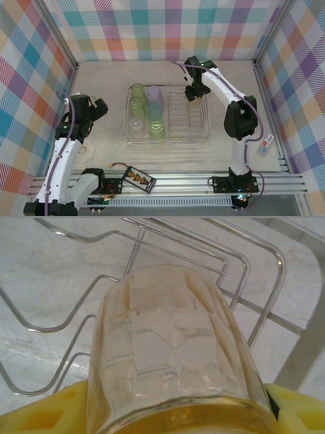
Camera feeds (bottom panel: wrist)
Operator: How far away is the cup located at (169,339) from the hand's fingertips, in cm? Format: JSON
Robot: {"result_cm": 3.3}
